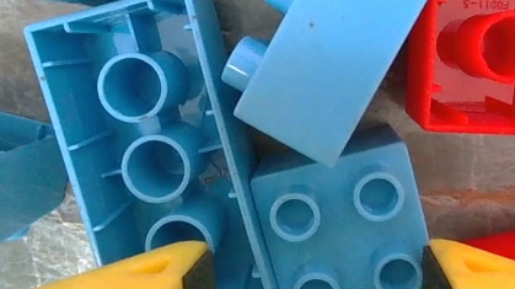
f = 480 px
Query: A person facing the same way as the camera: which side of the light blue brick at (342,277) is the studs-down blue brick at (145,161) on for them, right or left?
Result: left
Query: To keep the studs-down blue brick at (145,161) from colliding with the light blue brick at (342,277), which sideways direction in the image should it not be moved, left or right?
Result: right
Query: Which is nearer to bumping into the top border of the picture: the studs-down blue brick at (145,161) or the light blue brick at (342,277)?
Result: the studs-down blue brick
